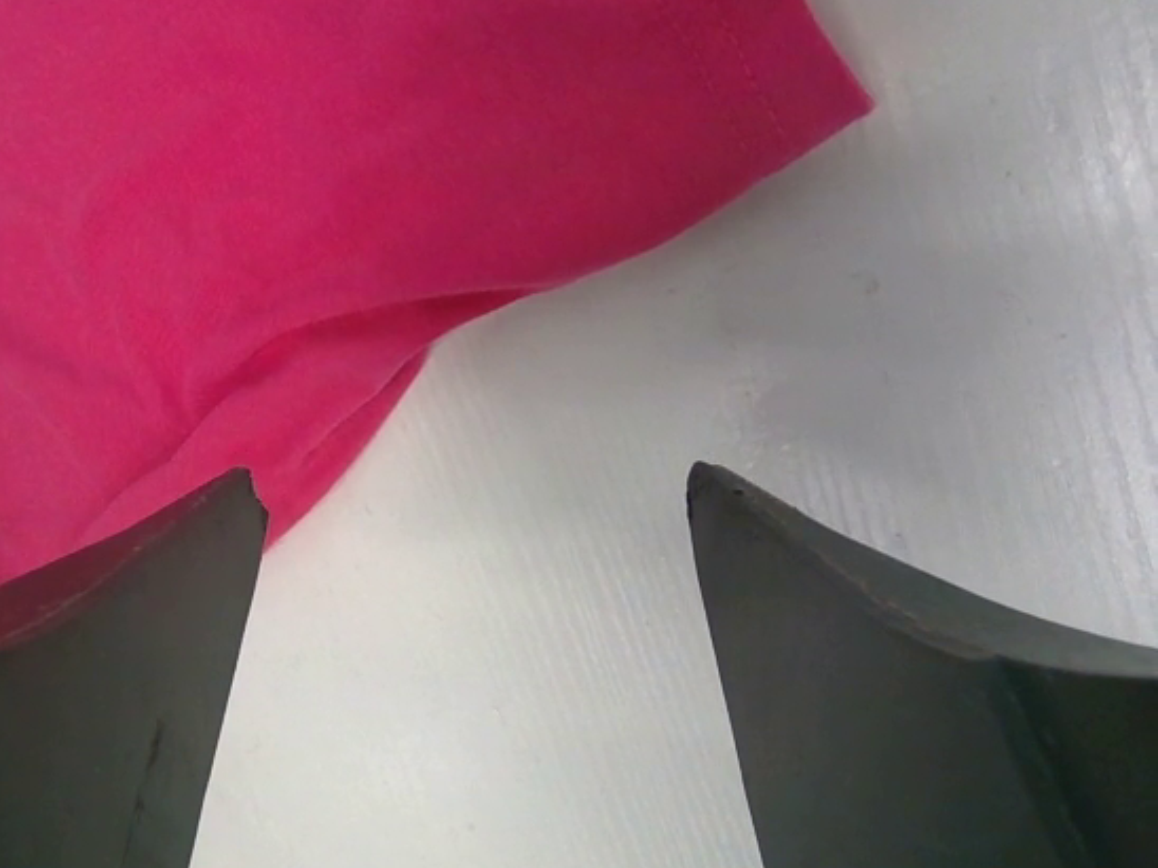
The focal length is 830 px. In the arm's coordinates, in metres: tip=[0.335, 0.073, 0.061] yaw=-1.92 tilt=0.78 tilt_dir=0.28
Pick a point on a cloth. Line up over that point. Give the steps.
Cloth: at (174, 144)
Spot straight below the gripper: (585, 414)
Offset right in the image: about -0.121 m
Offset up in the image: about 0.060 m
Image right, in the arm's axes = (cos(yaw), sin(yaw)) = (cos(-1.92), sin(-1.92)) = (-0.342, -0.940)
Image up, in the arm's axes = (-sin(yaw), cos(yaw)) = (0.940, -0.342)
Move = offset right * image right + offset up * image up = -0.121 * (-0.342, -0.940) + 0.060 * (0.940, -0.342) = (0.098, 0.093) m
Goal = tip + move = (0.335, 0.073) + (0.098, 0.093) = (0.433, 0.166) m
Distance to move = sqrt(0.098^2 + 0.093^2) = 0.135 m
Lined up before the move (within 0.02 m)? 0.135 >= 0.02, so no
